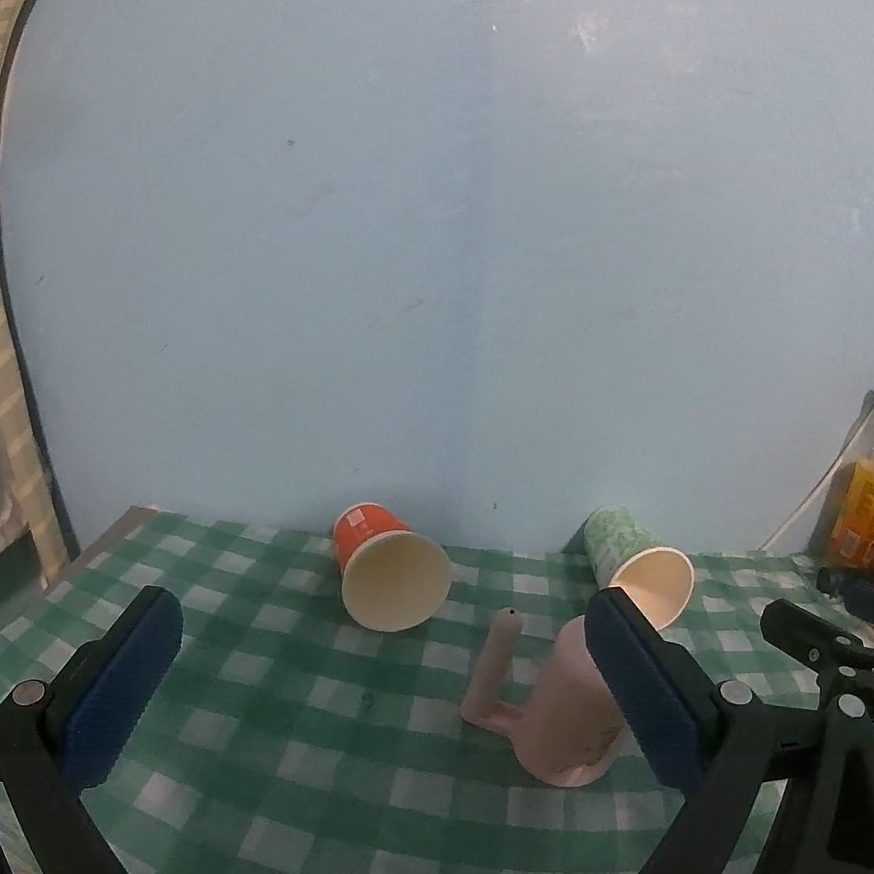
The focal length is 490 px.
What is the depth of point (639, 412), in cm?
43.3
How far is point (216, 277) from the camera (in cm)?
42.9
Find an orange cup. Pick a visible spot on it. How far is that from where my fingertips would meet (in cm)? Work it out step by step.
Where the fingertips would meet: at (378, 572), depth ≈ 13.1 cm
Orange cup: at (394, 575), depth ≈ 37.1 cm
Ahead = object depth − fingertip depth = 37.1 − 13.1 = 24.0 cm
Right of the fingertips ≈ 1.2 cm
Down from the fingertips ≈ 6.7 cm
Straight-line distance = √(ahead² + right² + down²) = √(24.0² + 1.2² + 6.7²) = 24.9 cm
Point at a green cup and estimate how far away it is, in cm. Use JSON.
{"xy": [631, 557], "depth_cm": 35.2}
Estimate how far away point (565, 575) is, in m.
0.452
